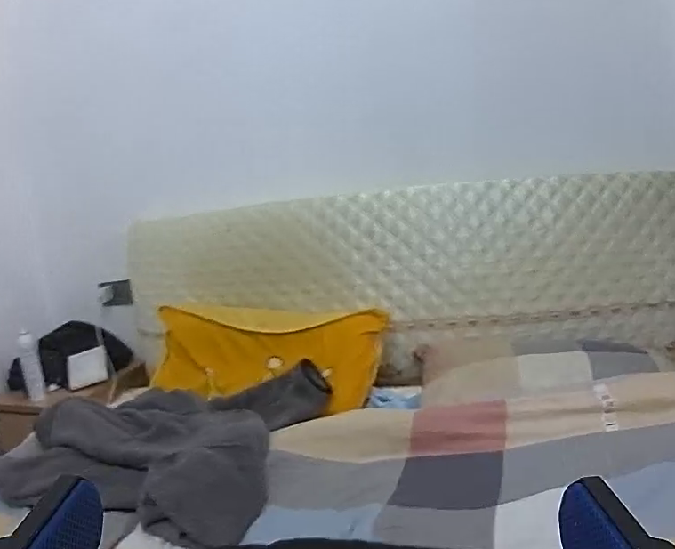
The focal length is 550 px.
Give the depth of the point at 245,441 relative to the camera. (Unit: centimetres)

94.6

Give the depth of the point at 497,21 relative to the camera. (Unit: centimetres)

135.8

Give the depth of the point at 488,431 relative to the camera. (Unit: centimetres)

96.9

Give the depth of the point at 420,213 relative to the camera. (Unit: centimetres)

139.8

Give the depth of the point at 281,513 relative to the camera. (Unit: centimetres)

83.3

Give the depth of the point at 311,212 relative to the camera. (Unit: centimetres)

146.3

